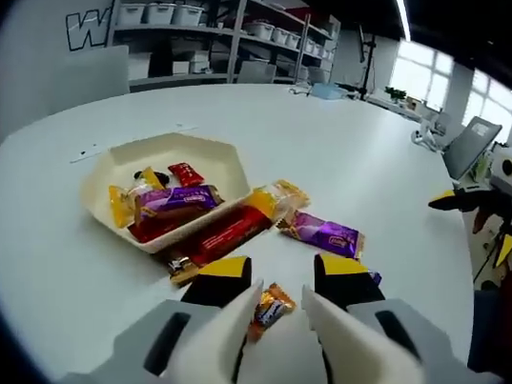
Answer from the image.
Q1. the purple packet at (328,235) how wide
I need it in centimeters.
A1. 2.5 cm

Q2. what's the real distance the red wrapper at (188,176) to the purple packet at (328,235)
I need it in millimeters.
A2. 168 mm

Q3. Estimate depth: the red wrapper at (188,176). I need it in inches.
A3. 8.6 in

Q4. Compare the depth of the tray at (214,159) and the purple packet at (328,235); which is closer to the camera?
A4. The purple packet

